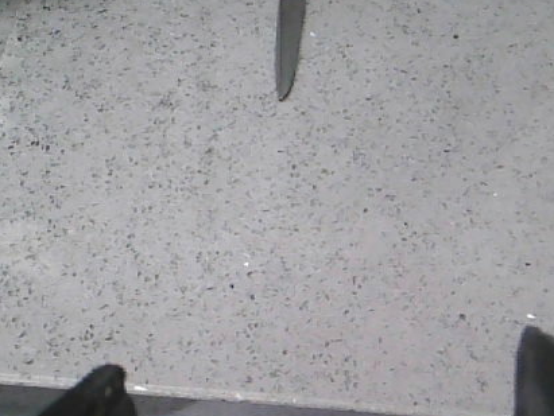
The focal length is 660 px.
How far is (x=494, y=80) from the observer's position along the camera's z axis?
0.362 m

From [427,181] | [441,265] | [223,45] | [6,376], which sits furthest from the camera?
[223,45]

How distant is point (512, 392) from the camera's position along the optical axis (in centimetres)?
27.6

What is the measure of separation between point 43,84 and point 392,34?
0.186 metres

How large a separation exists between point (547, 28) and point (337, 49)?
0.422 ft

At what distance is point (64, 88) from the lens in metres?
0.337

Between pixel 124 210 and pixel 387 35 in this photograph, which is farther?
pixel 387 35

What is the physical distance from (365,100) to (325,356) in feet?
0.462

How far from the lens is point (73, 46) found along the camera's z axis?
0.350 metres

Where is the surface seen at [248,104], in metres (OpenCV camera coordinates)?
(-0.014, -0.053, 0.341)

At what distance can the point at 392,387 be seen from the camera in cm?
27.4

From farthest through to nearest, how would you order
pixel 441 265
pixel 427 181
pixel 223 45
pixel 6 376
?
pixel 223 45 → pixel 427 181 → pixel 441 265 → pixel 6 376

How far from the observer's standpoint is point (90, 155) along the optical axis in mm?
319

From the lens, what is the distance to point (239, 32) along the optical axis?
0.364 m

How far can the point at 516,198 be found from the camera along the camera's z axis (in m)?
0.325

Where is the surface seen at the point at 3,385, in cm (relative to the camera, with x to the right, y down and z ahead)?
(-10.7, 7.0, 26.7)

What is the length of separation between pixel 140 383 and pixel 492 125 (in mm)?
218

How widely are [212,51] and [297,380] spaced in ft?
0.591

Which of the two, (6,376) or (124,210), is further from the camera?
(124,210)

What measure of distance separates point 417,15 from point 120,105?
0.175 m

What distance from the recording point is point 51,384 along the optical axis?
266mm

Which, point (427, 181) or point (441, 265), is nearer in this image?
point (441, 265)

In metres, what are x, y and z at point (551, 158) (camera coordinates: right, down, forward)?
(0.143, -0.026, 0.339)
